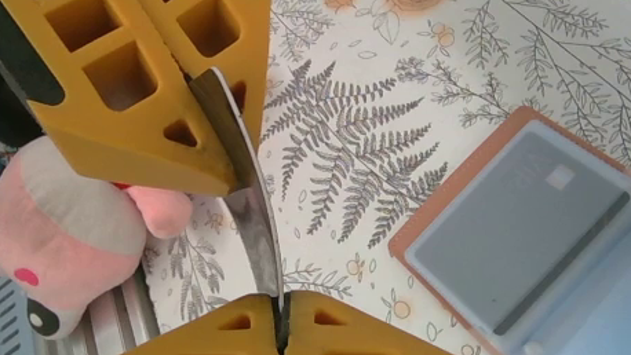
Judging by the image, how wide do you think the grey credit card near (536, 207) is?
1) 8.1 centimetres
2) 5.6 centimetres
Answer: 2) 5.6 centimetres
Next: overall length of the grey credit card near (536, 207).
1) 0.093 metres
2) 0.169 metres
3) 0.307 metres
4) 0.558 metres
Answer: 1) 0.093 metres
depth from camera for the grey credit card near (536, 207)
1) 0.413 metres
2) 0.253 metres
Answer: 2) 0.253 metres
